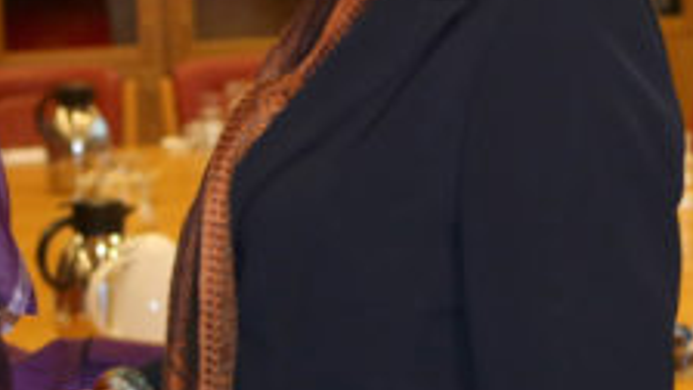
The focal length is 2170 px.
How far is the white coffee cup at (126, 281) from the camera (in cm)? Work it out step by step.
Endpoints: (146, 232), (146, 344)
True size ~ 20.1 cm
Apparent size = 344 - 232 = 112 px
Distance = focal length * true size / apparent size = 2170 * 20.1 / 112 = 389.4 cm
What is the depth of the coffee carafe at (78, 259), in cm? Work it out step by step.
Endpoints: (121, 199), (60, 314)
True size ~ 26.2 cm
Apparent size = sqrt((121 - 60)**2 + (314 - 199)**2) = 130 px
Distance = focal length * true size / apparent size = 2170 * 26.2 / 130 = 437.3 cm
